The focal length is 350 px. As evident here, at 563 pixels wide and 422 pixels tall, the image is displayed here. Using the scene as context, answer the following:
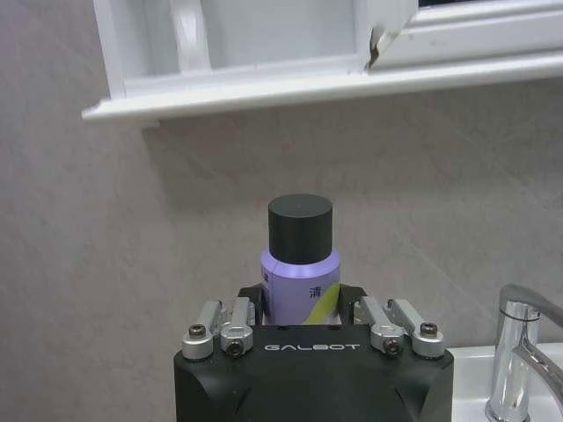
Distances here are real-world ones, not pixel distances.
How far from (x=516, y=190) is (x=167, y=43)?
20.22 inches

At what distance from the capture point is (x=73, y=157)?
497 millimetres

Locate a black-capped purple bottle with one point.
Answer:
(300,259)

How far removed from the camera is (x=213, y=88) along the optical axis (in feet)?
1.20

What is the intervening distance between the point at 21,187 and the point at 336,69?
0.48m

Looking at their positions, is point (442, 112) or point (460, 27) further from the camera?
point (442, 112)

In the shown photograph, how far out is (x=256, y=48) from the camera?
45.0 cm

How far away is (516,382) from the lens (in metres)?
0.45

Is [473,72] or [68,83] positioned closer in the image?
[473,72]

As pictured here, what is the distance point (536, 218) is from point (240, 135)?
43.3cm

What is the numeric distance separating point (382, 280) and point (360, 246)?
62 millimetres

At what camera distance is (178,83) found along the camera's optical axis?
37.0 centimetres

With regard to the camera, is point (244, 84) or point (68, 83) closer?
point (244, 84)

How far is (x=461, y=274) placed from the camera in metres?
0.51

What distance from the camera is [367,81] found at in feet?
1.11

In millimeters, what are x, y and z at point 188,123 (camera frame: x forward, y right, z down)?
(477, -130, -129)

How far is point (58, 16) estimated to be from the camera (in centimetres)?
45.4

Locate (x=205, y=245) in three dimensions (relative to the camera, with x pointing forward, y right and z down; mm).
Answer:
(518, -116, 43)
